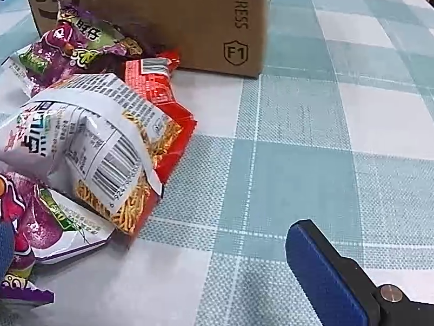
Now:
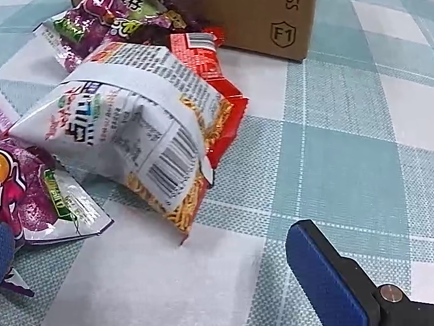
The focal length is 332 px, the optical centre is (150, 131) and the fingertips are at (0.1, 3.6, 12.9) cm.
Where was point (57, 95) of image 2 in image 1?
[16, 114]
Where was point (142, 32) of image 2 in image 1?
[100, 61]
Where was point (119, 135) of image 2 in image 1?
[69, 147]
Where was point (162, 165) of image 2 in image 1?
[105, 170]
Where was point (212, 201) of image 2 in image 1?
[161, 219]
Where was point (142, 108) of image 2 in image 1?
[86, 119]
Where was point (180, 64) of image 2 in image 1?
[127, 87]
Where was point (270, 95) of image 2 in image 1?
[223, 113]
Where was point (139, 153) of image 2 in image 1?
[85, 161]
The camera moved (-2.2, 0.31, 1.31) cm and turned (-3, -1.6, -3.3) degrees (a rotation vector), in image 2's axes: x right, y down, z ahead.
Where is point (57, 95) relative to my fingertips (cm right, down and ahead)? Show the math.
Same point in image 1: (16, 114)
Lens distortion: too large to triangulate
Depth by eye ≈ 15.1 cm
Right of the camera ≈ -4.4 cm
Down from the camera ≈ -1.7 cm
Offset = (right, down, depth) - fingertips = (-4.4, -1.7, 15.1) - (0.1, 3.6, 12.9) = (-4.5, -5.3, 2.2) cm
Would closing now pinch that exact spot? no
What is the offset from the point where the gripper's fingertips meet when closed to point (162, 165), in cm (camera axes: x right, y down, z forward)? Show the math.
Same point in image 1: (105, 170)
Lens distortion: small
Corrected for the turn = (105, 170) rotated by (3, 1.6, 3.3) degrees = (113, 150)
Parallax in x = 113 - 162 = -49 px
Pixels from centre = 113 - 150 = -37 px
Depth = (focal length * move right - pixels from centre * move ahead) / parallax = (332 * (-2.2) - (-37) * 1.31) / (-49) = (-730.4 - (-48.47)) / (-49) = -681.93 / (-49) = 13.9 cm
Right of the camera = (x - centre x) * depth / focal length = (162 - 150) * 13.9 / 332 = 0.5 cm
Down from the camera = (y - centre y) * depth / focal length = (165 - 131) * 13.9 / 332 = 1.4 cm
Offset = (right, down, depth) - fingertips = (0.5, 1.4, 13.9) - (0.1, 3.6, 12.9) = (0.4, -2.2, 1.0) cm
Would closing now pinch that exact spot? no
